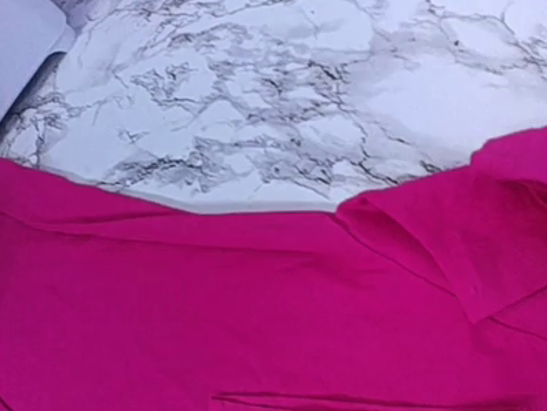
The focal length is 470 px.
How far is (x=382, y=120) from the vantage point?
27.5 centimetres

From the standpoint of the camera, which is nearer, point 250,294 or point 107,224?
point 250,294

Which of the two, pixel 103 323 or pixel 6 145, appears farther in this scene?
pixel 6 145

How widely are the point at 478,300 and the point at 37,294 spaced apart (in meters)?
0.331

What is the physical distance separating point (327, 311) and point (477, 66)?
166 mm

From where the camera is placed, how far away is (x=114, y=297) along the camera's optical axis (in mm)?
315

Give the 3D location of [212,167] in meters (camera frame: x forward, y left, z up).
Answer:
(0.319, 0.041, 0.026)

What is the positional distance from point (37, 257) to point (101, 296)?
0.096m

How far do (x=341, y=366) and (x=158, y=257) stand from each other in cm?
14.4

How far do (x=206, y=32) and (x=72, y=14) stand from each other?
0.253 metres

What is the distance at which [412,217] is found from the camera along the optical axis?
225 mm

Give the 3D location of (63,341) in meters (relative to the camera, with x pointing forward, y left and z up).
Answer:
(0.323, 0.157, -0.103)

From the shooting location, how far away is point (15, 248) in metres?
0.394

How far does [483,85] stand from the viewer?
25.2cm

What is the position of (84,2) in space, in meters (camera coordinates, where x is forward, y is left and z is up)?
(0.511, 0.223, 0.252)

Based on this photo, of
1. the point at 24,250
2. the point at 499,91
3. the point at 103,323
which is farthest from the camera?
the point at 24,250

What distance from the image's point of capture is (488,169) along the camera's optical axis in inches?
8.37

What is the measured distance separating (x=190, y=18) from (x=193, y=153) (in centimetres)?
14.4

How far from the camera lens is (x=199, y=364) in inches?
10.48

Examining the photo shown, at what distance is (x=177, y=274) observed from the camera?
296 mm

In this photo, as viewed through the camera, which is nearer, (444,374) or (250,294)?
(444,374)

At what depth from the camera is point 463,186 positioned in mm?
227

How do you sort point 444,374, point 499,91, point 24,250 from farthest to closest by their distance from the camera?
point 24,250 → point 499,91 → point 444,374
